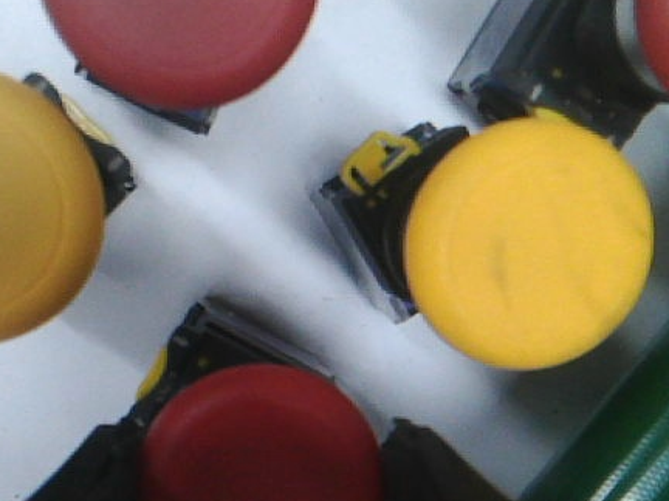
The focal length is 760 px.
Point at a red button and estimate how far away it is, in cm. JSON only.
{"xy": [256, 484], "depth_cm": 11.9}
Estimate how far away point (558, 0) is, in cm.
14.6
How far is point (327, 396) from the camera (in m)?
0.122
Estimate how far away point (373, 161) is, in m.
0.148
